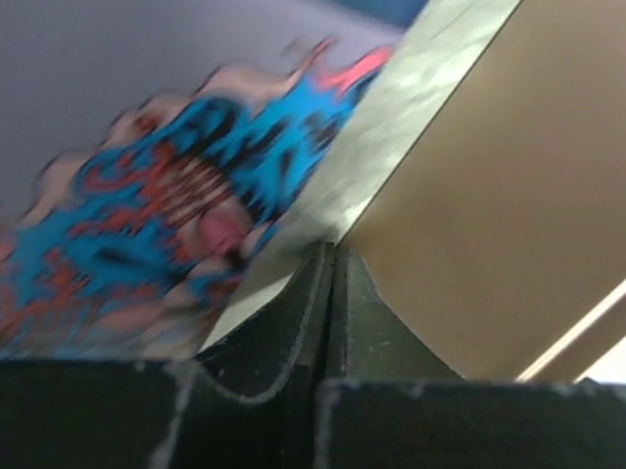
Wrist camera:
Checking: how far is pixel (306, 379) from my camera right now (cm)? 7.4 centimetres, roughly.
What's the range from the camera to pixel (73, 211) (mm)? Roughly 78 millimetres.
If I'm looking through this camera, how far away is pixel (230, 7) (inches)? Its depth is about 2.6 inches.
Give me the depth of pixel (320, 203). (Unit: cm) About 13.0 centimetres from the camera.
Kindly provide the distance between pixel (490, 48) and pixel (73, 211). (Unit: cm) Roughly 8.6 centimetres in a straight line.
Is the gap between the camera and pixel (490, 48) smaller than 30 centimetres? Yes
